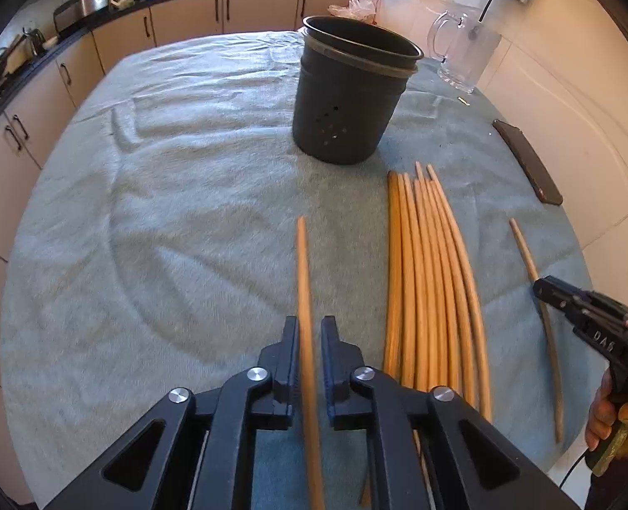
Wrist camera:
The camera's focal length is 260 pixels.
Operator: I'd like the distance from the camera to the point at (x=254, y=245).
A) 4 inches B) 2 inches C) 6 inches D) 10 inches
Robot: C
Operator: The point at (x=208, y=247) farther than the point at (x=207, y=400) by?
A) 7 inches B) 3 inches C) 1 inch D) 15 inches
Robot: B
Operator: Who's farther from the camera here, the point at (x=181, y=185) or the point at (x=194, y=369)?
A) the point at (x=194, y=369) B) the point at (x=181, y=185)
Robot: B
